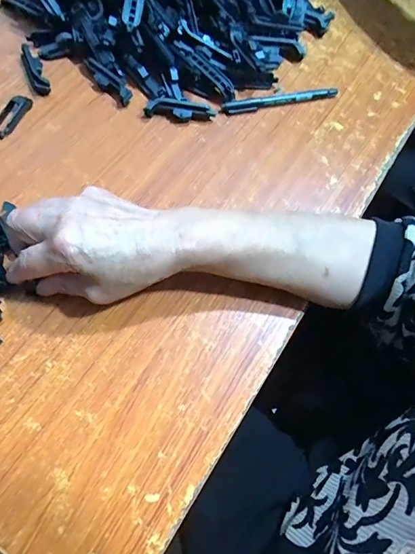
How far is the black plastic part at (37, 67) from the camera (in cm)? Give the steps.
Edge pixels: (23, 43), (44, 96)
Physical size parallel to the image plane ≈ 6.2 cm
Size in the image = √((44 − 23)² + (96 − 43)²) = 57 px
Focal length ≈ 400 px
Depth = focal length × physical size ÷ size in the image = 400 × 6.2 ÷ 57 = 43.5 cm
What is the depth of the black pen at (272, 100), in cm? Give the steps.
Edge pixels: (221, 109), (338, 92)
Physical size parallel to the image plane ≈ 13.4 cm
Size in the image = √((338 − 221)² + (109 − 92)²) = 118 px
Depth = focal length × physical size ÷ size in the image = 400 × 13.4 ÷ 118 = 45.4 cm
